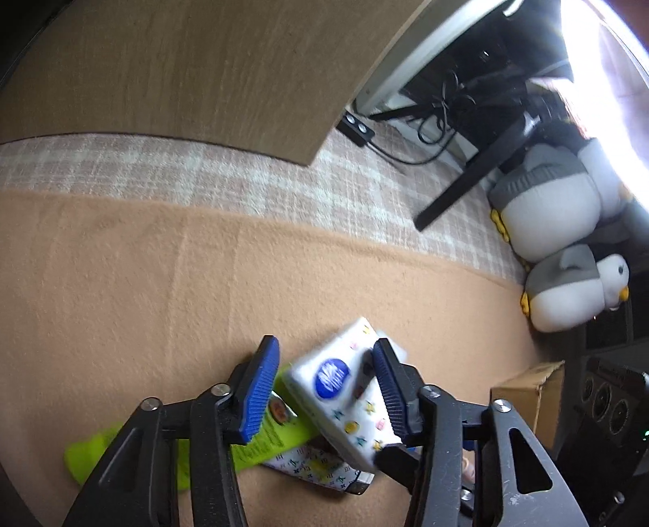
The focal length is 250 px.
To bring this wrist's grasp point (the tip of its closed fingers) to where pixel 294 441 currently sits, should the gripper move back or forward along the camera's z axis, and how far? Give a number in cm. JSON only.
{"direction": "back", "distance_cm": 2.3}

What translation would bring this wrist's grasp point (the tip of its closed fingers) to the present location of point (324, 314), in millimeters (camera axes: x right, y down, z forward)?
(-1, -11, 22)

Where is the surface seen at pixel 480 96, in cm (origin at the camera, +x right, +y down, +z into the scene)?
(14.4, -16.7, 15.6)

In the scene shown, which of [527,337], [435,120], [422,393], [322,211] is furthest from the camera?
[527,337]

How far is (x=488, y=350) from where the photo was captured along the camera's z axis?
229 mm

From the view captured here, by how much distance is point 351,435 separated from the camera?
0.099m

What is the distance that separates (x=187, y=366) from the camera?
0.111 meters

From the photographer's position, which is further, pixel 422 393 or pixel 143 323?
pixel 143 323

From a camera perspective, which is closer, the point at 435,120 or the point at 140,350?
the point at 140,350

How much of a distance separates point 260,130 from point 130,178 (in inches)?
3.67

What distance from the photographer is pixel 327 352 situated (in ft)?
0.375

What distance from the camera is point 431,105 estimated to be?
0.183 m

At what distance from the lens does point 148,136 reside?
124 millimetres

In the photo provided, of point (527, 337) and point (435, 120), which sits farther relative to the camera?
point (527, 337)

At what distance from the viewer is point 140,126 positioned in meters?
0.115

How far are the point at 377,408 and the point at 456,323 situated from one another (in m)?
0.140

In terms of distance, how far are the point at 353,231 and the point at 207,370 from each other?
13.4cm

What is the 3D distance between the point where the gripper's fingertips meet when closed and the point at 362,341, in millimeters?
19

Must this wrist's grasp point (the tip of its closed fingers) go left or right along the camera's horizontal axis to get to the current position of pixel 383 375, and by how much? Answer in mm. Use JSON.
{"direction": "right", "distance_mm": 25}

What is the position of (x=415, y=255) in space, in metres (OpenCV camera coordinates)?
(0.075, -0.017, 0.202)

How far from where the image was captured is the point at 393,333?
0.173m

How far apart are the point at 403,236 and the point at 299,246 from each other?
0.096m

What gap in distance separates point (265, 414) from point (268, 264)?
0.273ft

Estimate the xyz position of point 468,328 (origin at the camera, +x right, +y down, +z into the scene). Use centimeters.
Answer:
(14.2, 5.3, 21.7)

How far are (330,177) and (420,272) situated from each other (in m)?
0.106

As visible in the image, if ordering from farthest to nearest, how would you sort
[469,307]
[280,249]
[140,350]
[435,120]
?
[435,120], [469,307], [280,249], [140,350]

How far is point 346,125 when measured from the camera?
0.201m
